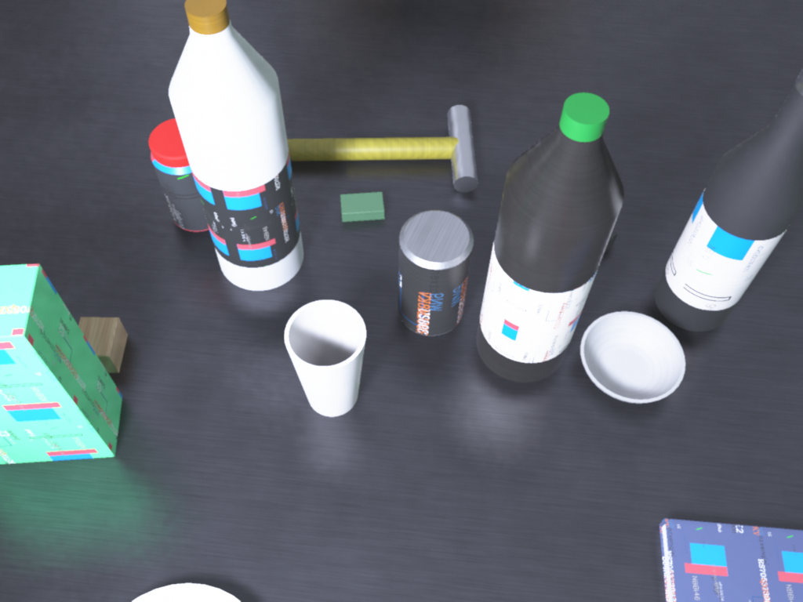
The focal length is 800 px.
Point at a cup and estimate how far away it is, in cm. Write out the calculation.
Pixel: (326, 346)
Edges: (296, 371), (364, 342)
Size in the image = sqrt((364 - 296)**2 + (371 - 342)**2) = 74 px
Actual size ~ 6.6 cm
Distance from the camera = focal length * actual size / size in the image = 800 * 6.6 / 74 = 71.4 cm
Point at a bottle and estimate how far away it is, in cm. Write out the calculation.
Pixel: (549, 243)
Edges: (499, 217), (602, 256)
Size in the image = sqrt((602 - 499)**2 + (256 - 217)**2) = 110 px
Actual size ~ 8.4 cm
Distance from the camera = focal length * actual size / size in the image = 800 * 8.4 / 110 = 61.1 cm
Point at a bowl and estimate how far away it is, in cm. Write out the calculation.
Pixel: (632, 357)
Edges: (581, 344), (684, 370)
Size in the image = sqrt((684 - 581)**2 + (370 - 344)**2) = 106 px
Actual size ~ 9.6 cm
Distance from the camera = focal length * actual size / size in the image = 800 * 9.6 / 106 = 72.5 cm
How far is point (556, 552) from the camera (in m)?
0.680
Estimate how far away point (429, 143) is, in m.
0.901
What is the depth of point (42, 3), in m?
1.062
